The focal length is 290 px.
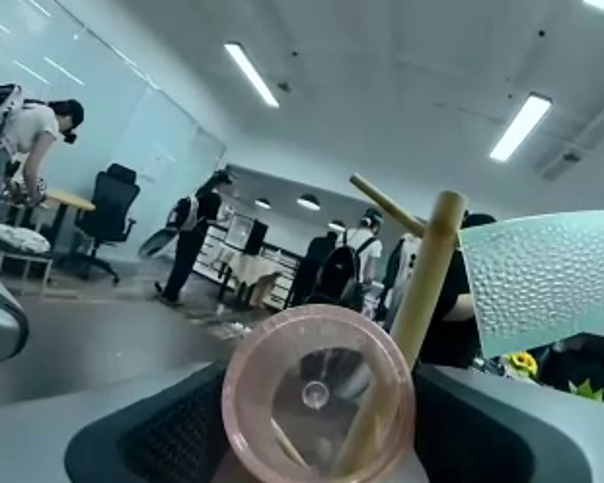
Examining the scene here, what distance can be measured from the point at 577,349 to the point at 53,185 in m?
4.999

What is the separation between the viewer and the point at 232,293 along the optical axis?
433.8 cm

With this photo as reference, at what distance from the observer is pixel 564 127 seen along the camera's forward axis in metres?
2.703

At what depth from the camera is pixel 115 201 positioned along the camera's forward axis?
2.981 m

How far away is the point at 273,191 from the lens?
591.2 cm

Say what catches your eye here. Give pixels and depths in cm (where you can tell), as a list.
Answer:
- pink cup [314,402]
- mug tree [437,258]: 16.7 cm

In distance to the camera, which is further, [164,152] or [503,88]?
[164,152]

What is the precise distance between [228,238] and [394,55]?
3.122 m

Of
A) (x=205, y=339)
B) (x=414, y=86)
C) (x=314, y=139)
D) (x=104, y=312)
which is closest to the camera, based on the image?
(x=104, y=312)

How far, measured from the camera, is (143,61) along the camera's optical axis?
3018mm

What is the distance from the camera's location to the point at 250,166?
5012 mm

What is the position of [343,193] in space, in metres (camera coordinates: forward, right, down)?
(4.555, 0.658, -0.755)

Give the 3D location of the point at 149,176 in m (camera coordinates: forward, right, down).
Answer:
(3.787, -2.125, -0.874)

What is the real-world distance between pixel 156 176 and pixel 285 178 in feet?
6.616

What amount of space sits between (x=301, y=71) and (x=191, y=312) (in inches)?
149.97

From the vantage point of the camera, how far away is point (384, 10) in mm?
2491

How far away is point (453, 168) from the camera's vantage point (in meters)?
4.054
